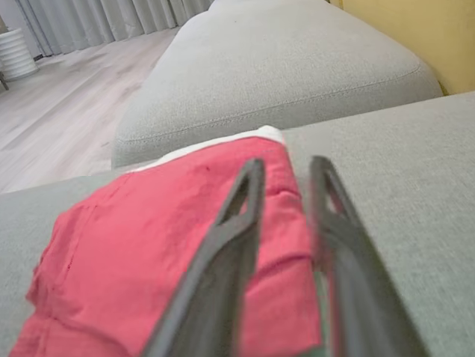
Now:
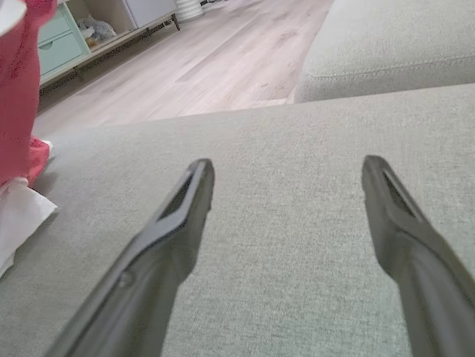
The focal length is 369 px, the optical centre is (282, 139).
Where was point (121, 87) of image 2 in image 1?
out of view
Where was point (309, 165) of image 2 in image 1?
hidden
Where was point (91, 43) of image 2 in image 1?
out of view
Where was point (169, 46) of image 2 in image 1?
out of view
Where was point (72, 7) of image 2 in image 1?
out of view
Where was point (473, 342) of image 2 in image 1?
on the gripper
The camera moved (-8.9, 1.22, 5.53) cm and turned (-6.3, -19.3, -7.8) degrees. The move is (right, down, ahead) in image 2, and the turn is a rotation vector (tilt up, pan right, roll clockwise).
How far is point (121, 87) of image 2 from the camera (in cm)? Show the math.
Same point in image 1: out of view, so can't triangulate
Depth by eye ≈ 201.0 cm
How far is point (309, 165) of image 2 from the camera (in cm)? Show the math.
Same point in image 1: hidden, so can't triangulate
Depth by eye ≈ 27.3 cm
